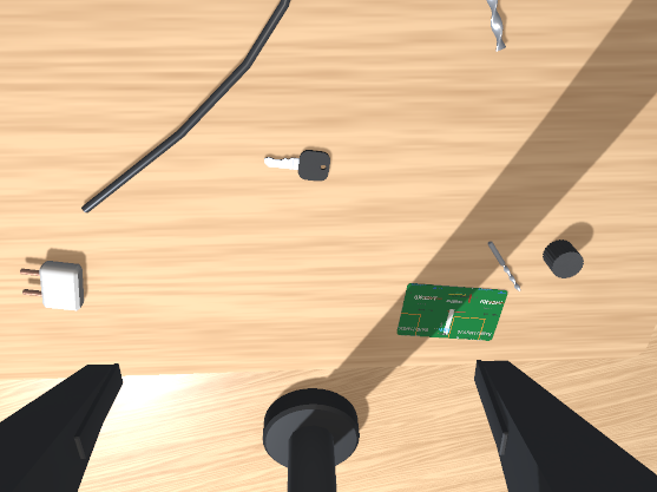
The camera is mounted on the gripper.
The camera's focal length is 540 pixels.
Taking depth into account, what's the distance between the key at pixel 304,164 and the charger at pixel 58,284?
208 millimeters
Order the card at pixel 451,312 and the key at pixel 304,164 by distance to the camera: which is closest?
the key
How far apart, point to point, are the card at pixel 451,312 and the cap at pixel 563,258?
99 millimeters
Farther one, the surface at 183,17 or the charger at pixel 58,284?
the charger at pixel 58,284
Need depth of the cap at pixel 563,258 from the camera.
413 millimeters
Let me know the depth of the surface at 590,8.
341 millimeters
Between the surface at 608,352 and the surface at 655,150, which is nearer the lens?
the surface at 655,150
